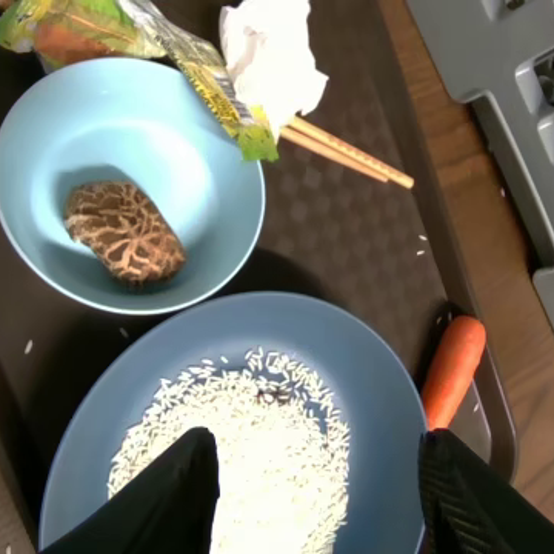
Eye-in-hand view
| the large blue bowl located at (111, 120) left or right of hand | Left. |
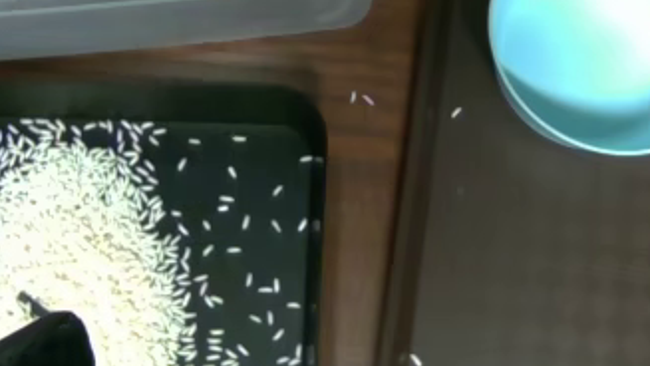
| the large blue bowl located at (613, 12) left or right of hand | Right. |
